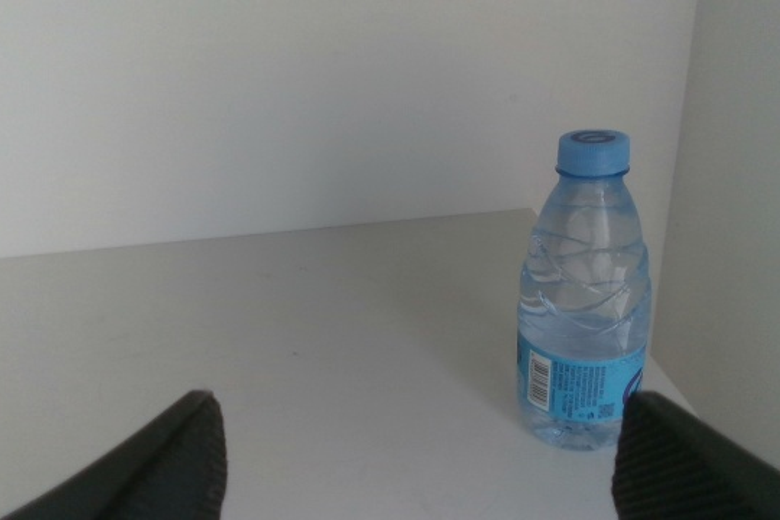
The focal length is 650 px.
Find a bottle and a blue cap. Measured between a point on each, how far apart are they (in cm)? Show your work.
Bottle: pixel (585, 283), depth ≈ 31.4 cm
Blue cap: pixel (592, 149), depth ≈ 29.8 cm
Offset across the image ≈ 6.2 cm
Depth offset = 31.4 - 29.8 = 1.6 cm
Distance = √(offset across the image² + depth offset²) = √(6.2² + 1.6²) = 6.4 cm
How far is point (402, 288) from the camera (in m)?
0.525
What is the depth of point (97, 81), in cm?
56.4
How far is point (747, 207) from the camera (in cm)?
55.0
